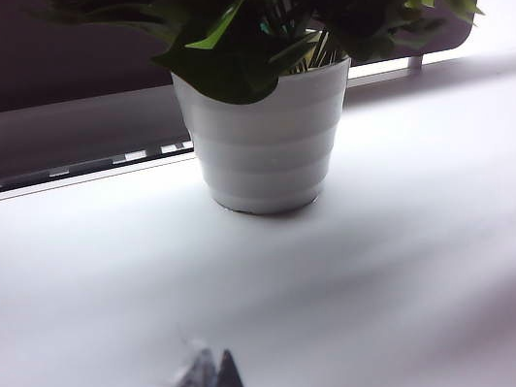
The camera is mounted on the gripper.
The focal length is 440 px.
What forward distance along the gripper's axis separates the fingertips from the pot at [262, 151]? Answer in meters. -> roughly 0.254 m
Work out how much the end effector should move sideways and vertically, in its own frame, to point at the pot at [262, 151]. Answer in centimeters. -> right by 1.1 cm; down by 6.2 cm
